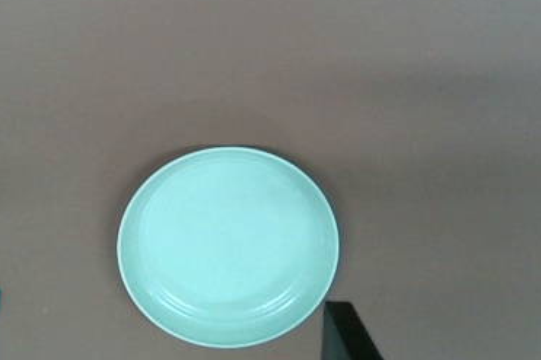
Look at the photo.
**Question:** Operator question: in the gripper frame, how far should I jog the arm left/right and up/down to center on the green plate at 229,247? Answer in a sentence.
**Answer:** Shift 41 millimeters to the right and 111 millimeters down.

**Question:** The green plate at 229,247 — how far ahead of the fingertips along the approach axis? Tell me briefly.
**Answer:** About 351 millimeters.

